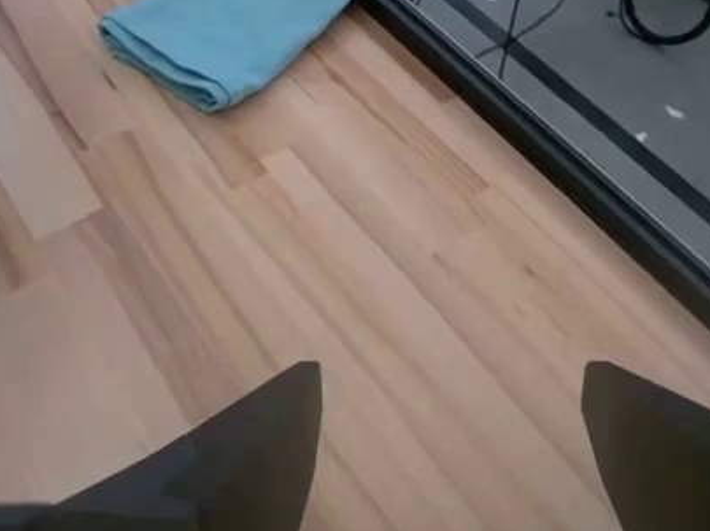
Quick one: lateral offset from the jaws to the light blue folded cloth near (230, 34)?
Left by 140mm.
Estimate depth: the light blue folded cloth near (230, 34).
413mm.
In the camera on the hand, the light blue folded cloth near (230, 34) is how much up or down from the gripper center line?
Up by 81mm.
